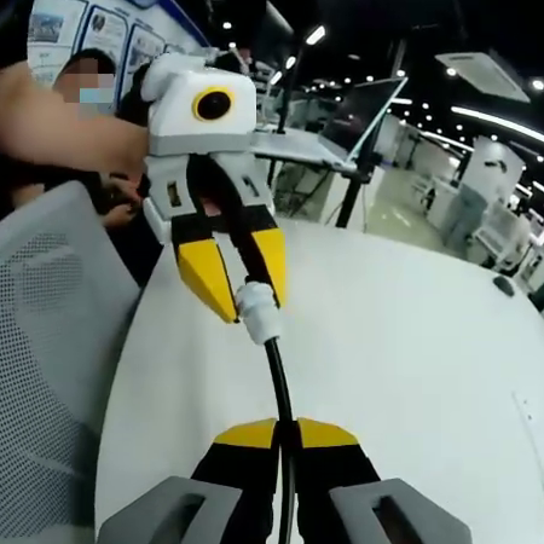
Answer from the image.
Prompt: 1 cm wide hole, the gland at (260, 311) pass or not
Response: no

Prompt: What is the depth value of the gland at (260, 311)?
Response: 5.0 in

